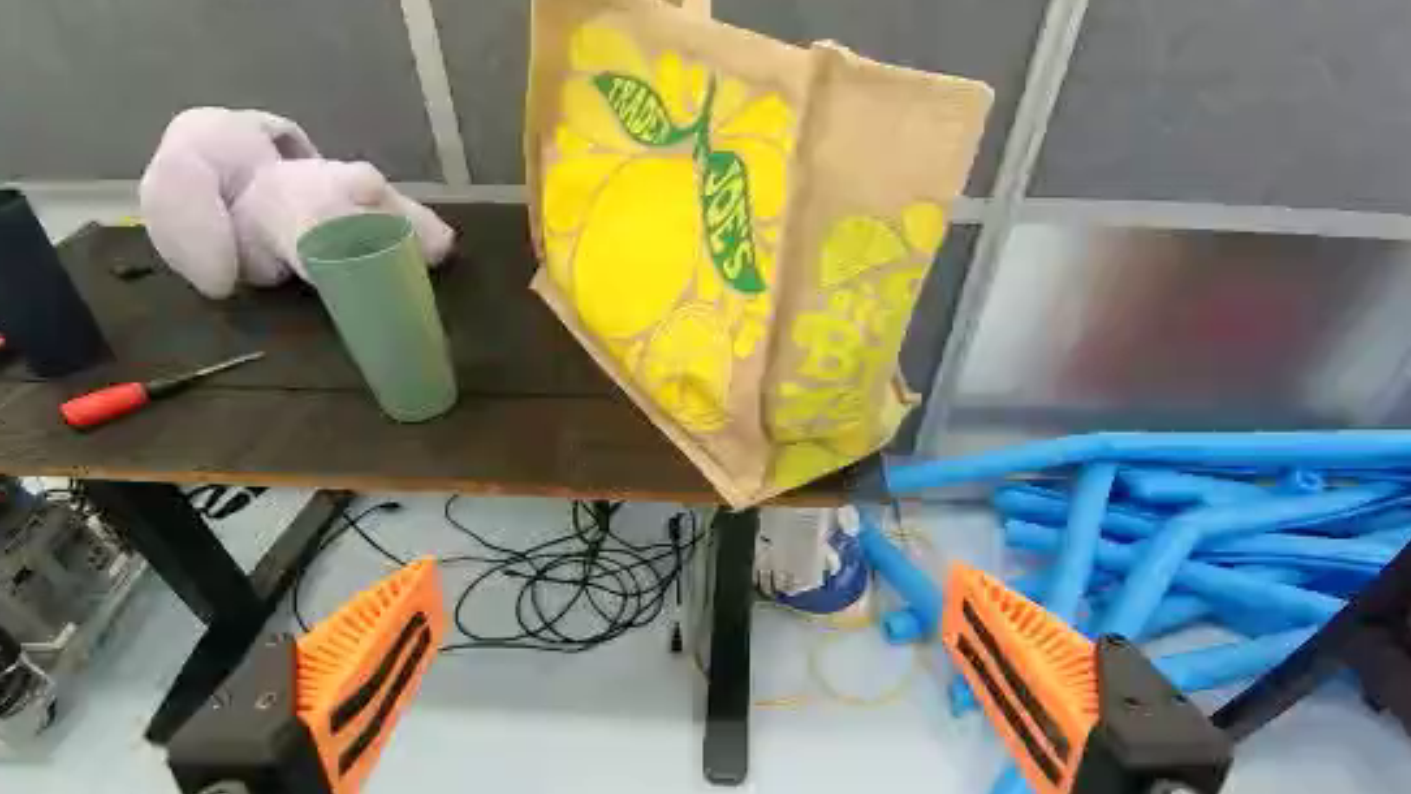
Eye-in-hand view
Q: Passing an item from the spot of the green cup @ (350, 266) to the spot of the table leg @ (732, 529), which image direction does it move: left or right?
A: right
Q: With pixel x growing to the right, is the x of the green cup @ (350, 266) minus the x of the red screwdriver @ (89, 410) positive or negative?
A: positive
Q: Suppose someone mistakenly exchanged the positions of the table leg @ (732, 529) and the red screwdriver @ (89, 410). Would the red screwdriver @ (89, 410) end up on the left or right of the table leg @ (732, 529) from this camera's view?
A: right
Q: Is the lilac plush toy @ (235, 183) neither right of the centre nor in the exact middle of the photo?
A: yes
